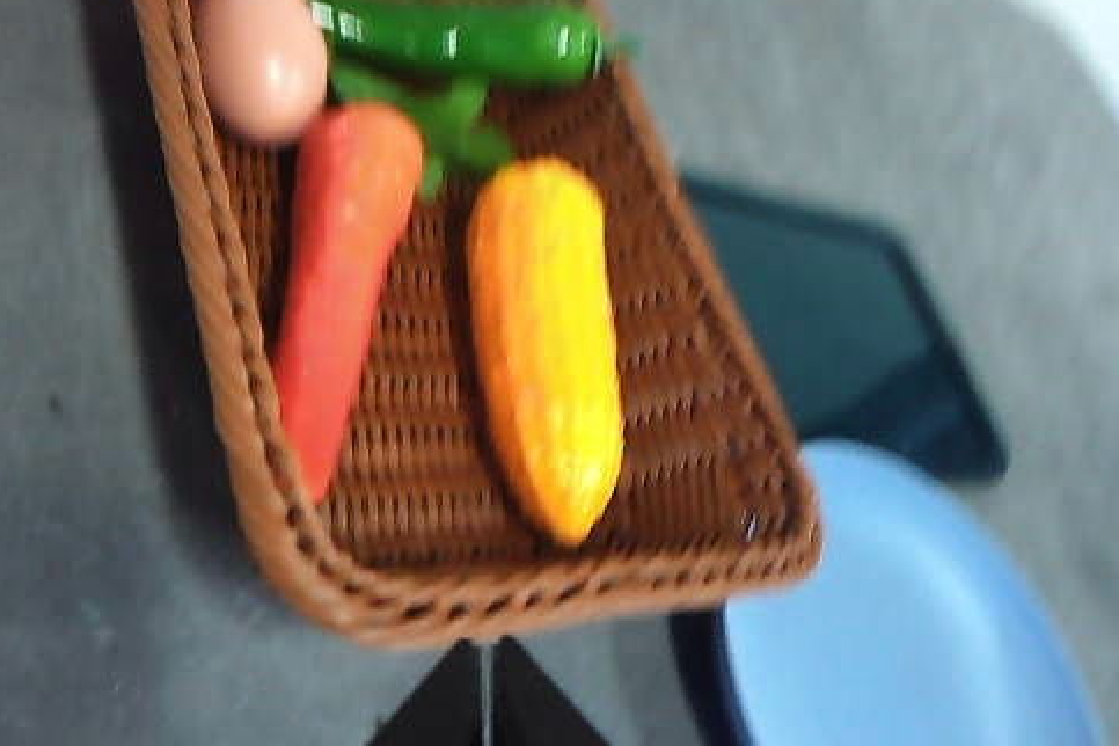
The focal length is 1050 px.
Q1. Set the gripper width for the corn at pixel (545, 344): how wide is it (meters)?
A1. 0.046 meters

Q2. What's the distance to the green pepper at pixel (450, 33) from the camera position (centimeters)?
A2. 39.3 centimeters

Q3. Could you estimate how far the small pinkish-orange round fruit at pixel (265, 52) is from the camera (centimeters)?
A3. 32.9 centimeters

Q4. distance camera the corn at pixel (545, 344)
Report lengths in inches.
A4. 12.8 inches

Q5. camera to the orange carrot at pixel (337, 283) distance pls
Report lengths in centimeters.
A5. 30.7 centimeters

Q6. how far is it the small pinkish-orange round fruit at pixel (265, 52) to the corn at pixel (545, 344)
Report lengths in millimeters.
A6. 126 millimeters

